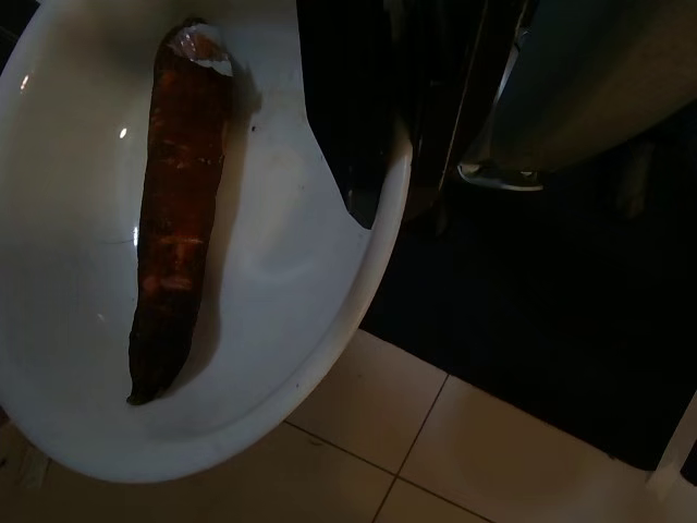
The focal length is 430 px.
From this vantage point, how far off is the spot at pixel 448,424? It's about 68.2 cm away.
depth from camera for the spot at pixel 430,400 68.2 cm or so.
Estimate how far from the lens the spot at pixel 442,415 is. 68.2 cm or so.
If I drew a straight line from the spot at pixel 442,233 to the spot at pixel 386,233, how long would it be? Best guess: 60.6 cm.
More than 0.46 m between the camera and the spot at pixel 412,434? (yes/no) Yes.
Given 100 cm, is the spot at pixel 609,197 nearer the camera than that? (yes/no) Yes.
